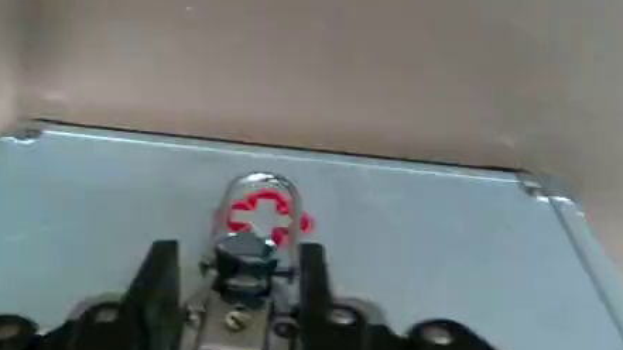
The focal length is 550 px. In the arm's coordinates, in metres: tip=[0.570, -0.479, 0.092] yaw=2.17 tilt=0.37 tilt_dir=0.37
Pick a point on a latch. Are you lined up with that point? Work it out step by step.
Latch: at (238, 291)
Spot straight below the gripper: (239, 271)
Error right in the image ≈ 0.001 m
Error up in the image ≈ 0.003 m
Image right, in the arm's axes = (cos(yaw), sin(yaw)) = (cos(2.17), sin(2.17)) = (-0.564, 0.826)
Image up, in the arm's axes = (-sin(yaw), cos(yaw)) = (-0.826, -0.564)
Move = error right × image right + error up × image up = 0.001 × (-0.564, 0.826) + 0.003 × (-0.826, -0.564) = (-0.003, -0.001) m
Goal = tip + move = (0.570, -0.479) + (-0.003, -0.001) = (0.567, -0.480) m
Distance to move = √((-0.003)² + (-0.001)²) = 0.003 m
Lined up (within 0.02 m)? 0.003 < 0.02, so yes
